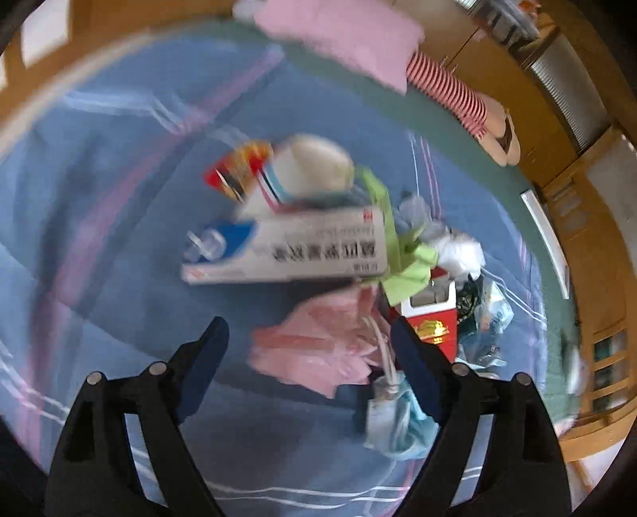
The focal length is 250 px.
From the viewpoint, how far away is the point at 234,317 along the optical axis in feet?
0.573

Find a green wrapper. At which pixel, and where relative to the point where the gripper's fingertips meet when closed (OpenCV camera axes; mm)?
(405, 266), offset (70, -27, 37)

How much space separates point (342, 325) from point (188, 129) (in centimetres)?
26.0

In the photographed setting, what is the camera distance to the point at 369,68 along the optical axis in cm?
49.8

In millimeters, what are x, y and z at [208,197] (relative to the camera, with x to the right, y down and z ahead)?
(-92, -54, 208)

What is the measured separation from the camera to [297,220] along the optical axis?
0.155 m

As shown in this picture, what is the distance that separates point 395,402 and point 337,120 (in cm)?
37.6

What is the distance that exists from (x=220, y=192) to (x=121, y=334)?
152 millimetres

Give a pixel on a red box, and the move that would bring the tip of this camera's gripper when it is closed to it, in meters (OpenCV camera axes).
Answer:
(431, 322), offset (0.101, 0.020, 0.047)

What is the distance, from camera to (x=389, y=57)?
51.1 cm

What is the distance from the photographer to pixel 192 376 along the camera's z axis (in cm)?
7.1

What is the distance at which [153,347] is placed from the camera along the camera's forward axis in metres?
0.141

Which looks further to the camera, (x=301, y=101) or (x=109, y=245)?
(x=301, y=101)

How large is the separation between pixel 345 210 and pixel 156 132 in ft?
0.758

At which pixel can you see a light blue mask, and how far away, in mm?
(398, 421), 142 mm

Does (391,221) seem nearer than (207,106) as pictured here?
Yes

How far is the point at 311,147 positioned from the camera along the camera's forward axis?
0.163 meters

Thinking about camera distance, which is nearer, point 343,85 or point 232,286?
point 232,286

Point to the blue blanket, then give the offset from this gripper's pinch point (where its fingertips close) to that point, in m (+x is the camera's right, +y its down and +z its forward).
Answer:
(99,247), offset (-0.175, -0.042, 0.019)

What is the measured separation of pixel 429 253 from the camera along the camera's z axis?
175 millimetres

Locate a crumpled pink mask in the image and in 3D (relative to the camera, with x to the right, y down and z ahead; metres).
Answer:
[318,350], at (0.005, 0.051, 0.125)

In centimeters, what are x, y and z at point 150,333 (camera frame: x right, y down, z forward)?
(-11.5, 5.6, 14.5)
